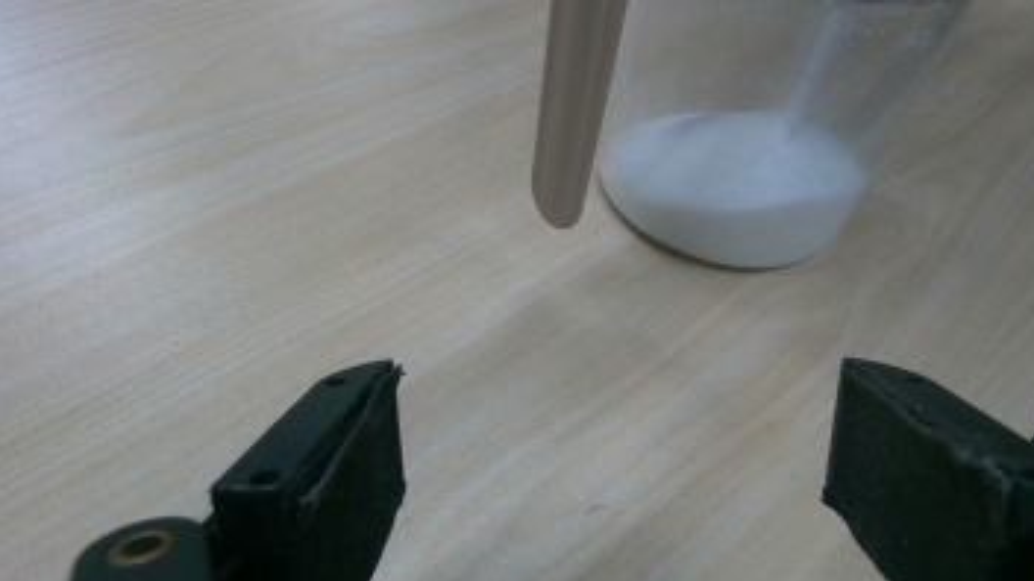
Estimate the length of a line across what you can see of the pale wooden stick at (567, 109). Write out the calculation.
True span ≈ 1.3 cm
Opposite edges: (542, 104), (600, 116)
Apparent span = √((600 − 542)² + (116 − 104)²) = 59 px
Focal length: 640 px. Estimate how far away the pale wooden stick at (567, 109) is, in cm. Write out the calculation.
Distance from the camera = focal length × true span / apparent span = 640 × 1.3 / 59 = 14.1 cm
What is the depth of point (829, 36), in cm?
12.6
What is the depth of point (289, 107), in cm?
20.9
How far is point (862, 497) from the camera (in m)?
0.085
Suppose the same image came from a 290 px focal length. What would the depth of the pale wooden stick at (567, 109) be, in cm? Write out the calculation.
Distance from the camera = focal length × true span / apparent span = 290 × 1.3 / 59 = 6.4 cm
